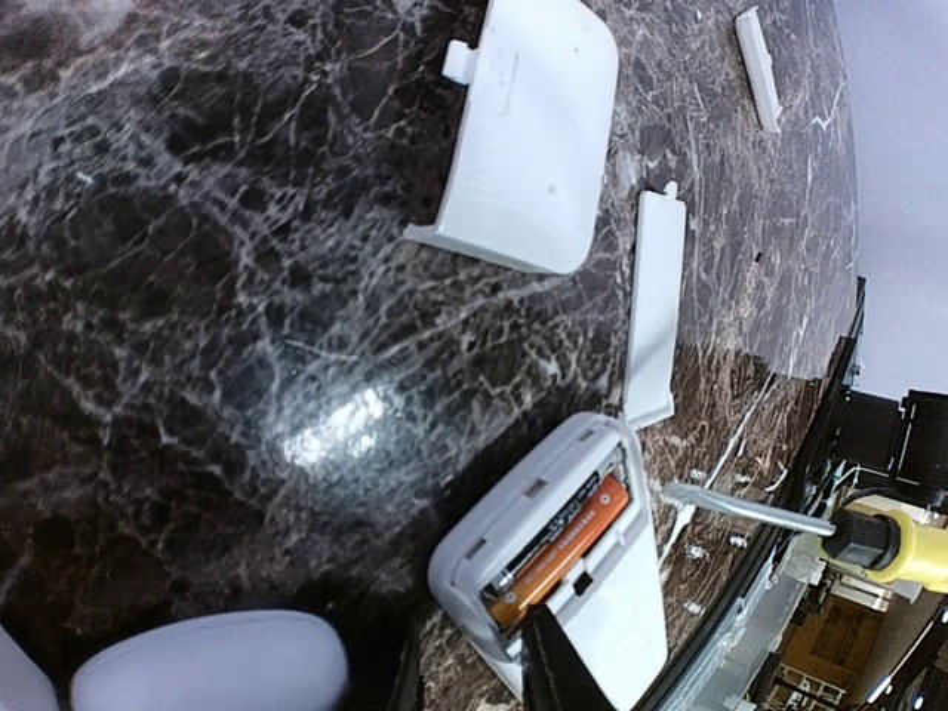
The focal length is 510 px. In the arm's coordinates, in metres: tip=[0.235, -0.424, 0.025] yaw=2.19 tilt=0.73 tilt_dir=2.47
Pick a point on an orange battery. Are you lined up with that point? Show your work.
Orange battery: pixel (557, 556)
Where the gripper would land, going straight down: (473, 626)
Gap right in the image ≈ 0.019 m
Gap up in the image ≈ 0.011 m
Image right, in the arm's axes = (cos(yaw), sin(yaw)) = (cos(2.19), sin(2.19)) = (-0.580, 0.814)
Image up, in the arm's axes = (-sin(yaw), cos(yaw)) = (-0.814, -0.580)
Move = gap right × image right + gap up × image up = 0.019 × (-0.580, 0.814) + 0.011 × (-0.814, -0.580) = (-0.020, 0.009) m
Goal = tip + move = (0.235, -0.424) + (-0.020, 0.009) = (0.215, -0.415) m
Distance to move = √((-0.020)² + 0.009²) = 0.022 m
Lined up (within 0.02 m)? 0.022 ≥ 0.02, so no
